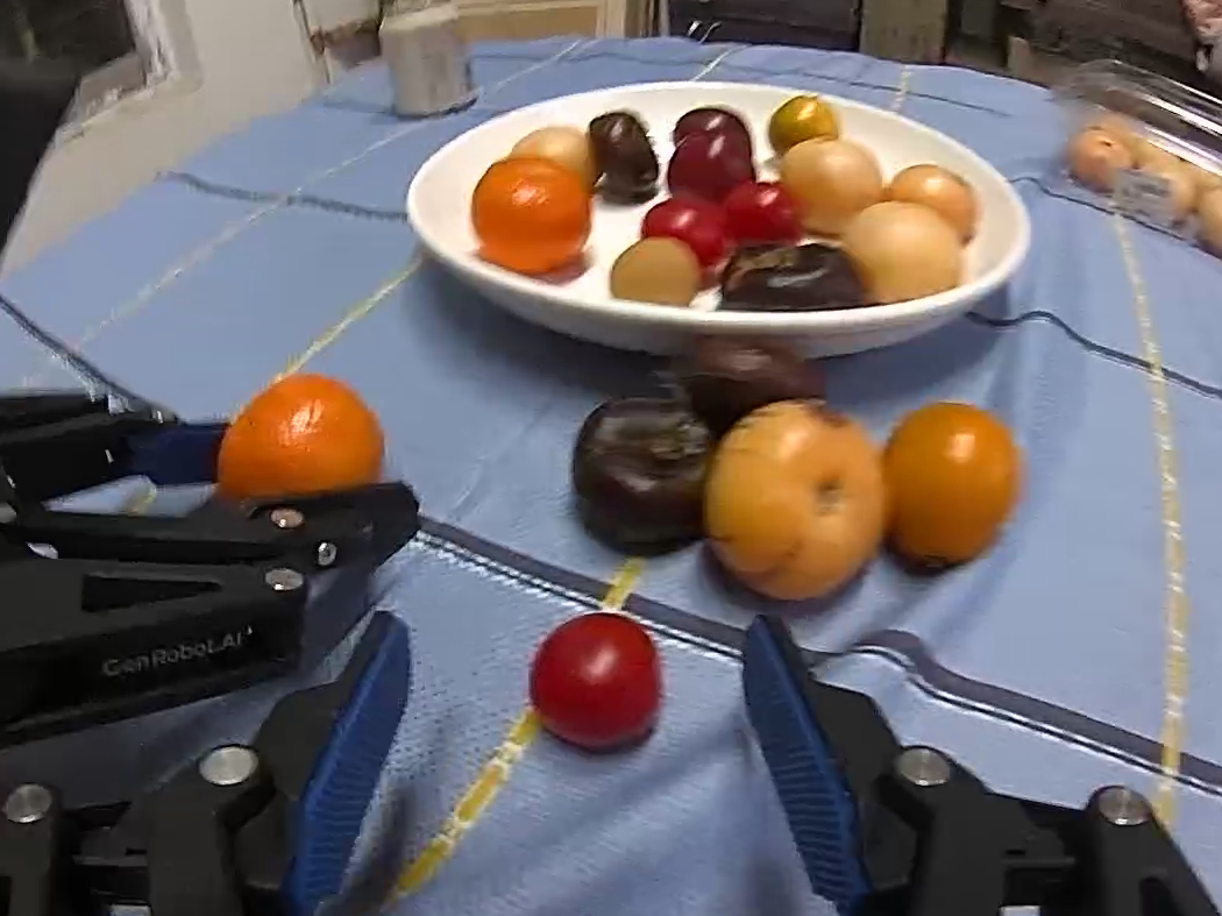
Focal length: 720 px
Which is nearer to the camera, would you say: the smooth orange fruit seen at x=308, y=432 or the wide white ceramic bowl?
Answer: The smooth orange fruit
Width of the small glossy red tomato seen at x=594, y=689 greater than 6 centimetres? (Y/N)
Answer: N
